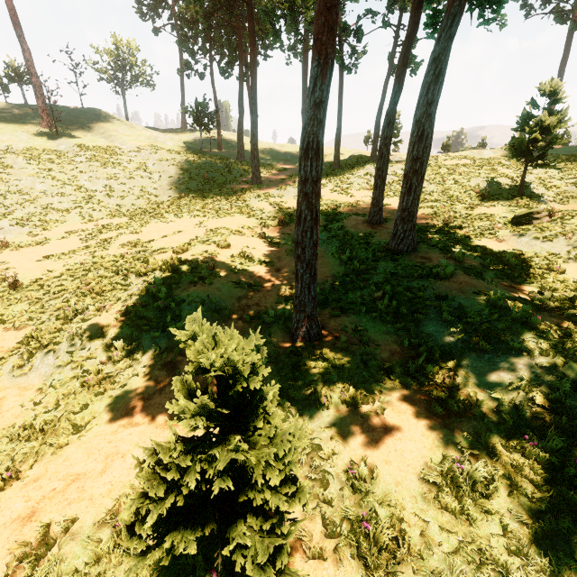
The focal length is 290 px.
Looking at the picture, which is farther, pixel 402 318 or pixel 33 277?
pixel 33 277

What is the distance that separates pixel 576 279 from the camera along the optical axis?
33.2ft

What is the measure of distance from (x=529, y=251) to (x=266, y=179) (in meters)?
23.1

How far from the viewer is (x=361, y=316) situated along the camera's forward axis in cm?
852

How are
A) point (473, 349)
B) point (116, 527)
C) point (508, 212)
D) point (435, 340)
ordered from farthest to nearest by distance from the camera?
point (508, 212) > point (435, 340) > point (473, 349) > point (116, 527)

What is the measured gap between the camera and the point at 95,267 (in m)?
13.7

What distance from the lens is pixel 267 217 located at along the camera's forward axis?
1877 cm

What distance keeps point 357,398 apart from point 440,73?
10.6 metres

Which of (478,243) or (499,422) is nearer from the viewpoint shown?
(499,422)

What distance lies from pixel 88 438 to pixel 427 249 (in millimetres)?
12313

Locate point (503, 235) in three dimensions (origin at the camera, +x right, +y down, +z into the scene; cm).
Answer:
(1039, -255, 1394)

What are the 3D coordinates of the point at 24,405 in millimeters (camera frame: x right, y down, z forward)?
(-6273, 2777, 6863)

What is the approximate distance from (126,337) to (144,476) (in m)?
7.01

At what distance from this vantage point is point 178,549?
2.64 m

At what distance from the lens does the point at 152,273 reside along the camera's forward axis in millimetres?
11492

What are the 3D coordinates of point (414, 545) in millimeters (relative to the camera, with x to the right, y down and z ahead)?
(1636, 3349, 3754)

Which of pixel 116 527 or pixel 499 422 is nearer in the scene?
pixel 116 527

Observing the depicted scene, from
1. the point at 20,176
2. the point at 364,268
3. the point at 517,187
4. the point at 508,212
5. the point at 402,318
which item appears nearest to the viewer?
the point at 402,318

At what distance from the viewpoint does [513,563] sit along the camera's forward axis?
3.56 metres

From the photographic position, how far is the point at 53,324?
32.6 ft

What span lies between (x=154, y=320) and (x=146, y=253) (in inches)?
210

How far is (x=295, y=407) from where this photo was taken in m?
5.82

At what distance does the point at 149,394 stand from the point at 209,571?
3.72m
